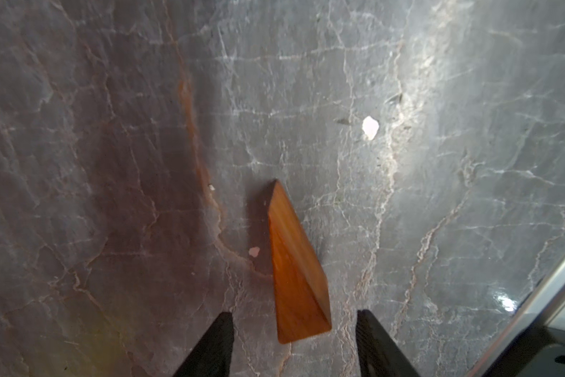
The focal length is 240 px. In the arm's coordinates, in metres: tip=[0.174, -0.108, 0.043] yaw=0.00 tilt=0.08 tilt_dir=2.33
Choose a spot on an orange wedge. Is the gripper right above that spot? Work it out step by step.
Orange wedge: at (296, 271)
Going straight down, the gripper lands at: (295, 313)
Error right in the image ~ 0.000 m
Error up in the image ~ 0.020 m
Image right, in the arm's axes = (cos(yaw), sin(yaw)) = (cos(0.00), sin(0.00)) = (1.000, 0.000)
Image up, in the arm's axes = (-sin(yaw), cos(yaw)) = (0.000, 1.000)
Move = error right * image right + error up * image up = 0.000 * (1.000, 0.000) + 0.020 * (0.000, 1.000) = (0.000, 0.020) m
New position = tip + move = (0.174, -0.108) + (0.000, 0.020) = (0.174, -0.088) m
Distance to move = sqrt(0.000**2 + 0.020**2) = 0.02000 m
Lined up (within 0.02 m)? 0.02000 >= 0.02, so no
